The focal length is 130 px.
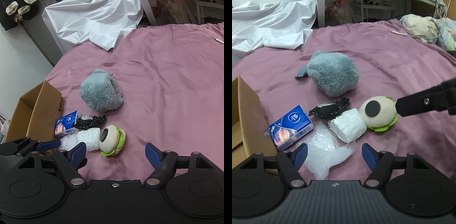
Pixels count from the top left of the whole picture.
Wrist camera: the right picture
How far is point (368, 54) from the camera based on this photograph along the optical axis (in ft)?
0.99

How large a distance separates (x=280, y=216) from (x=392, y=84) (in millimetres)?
262

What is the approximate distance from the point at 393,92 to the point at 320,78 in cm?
13.8

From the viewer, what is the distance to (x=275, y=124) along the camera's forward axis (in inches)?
7.86

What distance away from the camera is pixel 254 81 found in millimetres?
314

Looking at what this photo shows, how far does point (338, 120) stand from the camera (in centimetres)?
17.3

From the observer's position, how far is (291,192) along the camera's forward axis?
48mm

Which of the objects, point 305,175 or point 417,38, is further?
point 417,38

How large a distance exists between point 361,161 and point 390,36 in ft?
1.59

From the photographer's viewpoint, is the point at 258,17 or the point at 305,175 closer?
the point at 305,175

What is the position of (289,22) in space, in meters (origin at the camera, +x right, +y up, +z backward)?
(-0.278, 0.481, -0.513)

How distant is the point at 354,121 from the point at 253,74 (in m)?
0.38

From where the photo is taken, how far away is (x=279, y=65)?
33.9 centimetres

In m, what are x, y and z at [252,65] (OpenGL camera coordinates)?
(-0.344, 0.182, -0.374)

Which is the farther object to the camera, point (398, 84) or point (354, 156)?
point (398, 84)

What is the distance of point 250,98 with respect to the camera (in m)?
0.18

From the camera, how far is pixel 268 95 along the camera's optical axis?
26.5 cm
